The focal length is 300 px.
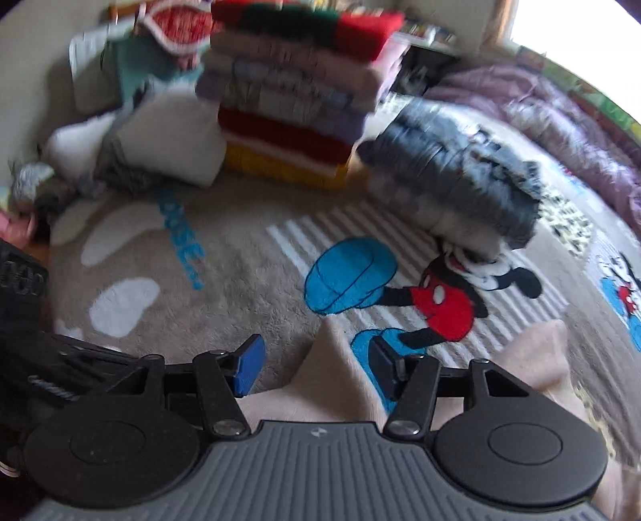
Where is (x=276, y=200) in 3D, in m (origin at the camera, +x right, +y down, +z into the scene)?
(-0.057, -0.099, 0.410)

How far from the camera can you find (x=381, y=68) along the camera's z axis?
250 mm

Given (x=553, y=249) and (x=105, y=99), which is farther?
(x=105, y=99)

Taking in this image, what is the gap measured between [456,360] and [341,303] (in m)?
0.139

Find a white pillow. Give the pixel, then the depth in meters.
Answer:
(172, 136), 0.349 meters

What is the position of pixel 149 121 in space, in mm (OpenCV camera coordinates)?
(-236, -209, 333)

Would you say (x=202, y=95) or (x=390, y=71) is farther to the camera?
(x=202, y=95)

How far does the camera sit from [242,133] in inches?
14.66

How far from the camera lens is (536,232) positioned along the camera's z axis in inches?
18.45

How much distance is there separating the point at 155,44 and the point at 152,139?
812 mm

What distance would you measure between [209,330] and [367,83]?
294mm

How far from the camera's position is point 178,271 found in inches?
12.27

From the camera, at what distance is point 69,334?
0.779 feet

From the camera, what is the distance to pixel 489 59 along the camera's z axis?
1181mm

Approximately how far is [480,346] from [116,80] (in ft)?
4.333

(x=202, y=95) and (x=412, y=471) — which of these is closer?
(x=412, y=471)

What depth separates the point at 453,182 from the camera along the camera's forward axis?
329 mm

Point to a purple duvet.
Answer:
[561,112]

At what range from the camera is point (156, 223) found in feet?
1.150
